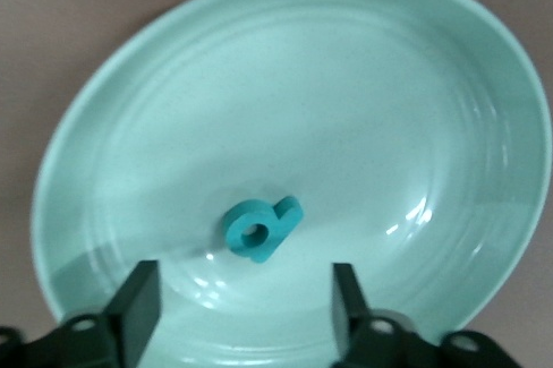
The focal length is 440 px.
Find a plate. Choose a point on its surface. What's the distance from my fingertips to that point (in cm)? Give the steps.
Where the fingertips would meet: pixel (248, 283), depth ≈ 16.4 cm
Plate: pixel (365, 99), depth ≈ 17.1 cm
Ahead = object depth − fingertip depth = 17.1 − 16.4 = 0.7 cm
Right of the fingertips ≈ 4.5 cm
Down from the fingertips ≈ -6.9 cm
Total distance = √(ahead² + right² + down²) = √(0.7² + 4.5² + (-6.9)²) = 8.3 cm
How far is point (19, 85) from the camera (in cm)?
14.9
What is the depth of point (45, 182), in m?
0.133
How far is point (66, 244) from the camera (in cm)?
15.1
